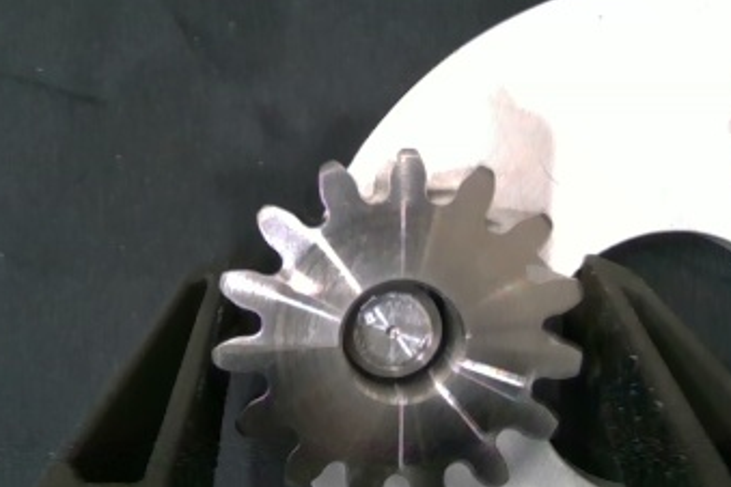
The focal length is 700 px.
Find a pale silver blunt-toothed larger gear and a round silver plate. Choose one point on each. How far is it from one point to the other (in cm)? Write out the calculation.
Pale silver blunt-toothed larger gear: at (404, 345), depth ≈ 10.3 cm
Round silver plate: at (615, 98), depth ≈ 11.8 cm
Gap in the image plane ≈ 5.5 cm
Depth gap = 11.8 − 10.3 = 1.5 cm
Total distance = √(gap in the image plane² + depth gap²) = √(5.5² + 1.5²) = 5.7 cm
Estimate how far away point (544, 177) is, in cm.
12.0
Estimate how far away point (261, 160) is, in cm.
12.8
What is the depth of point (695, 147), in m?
0.120
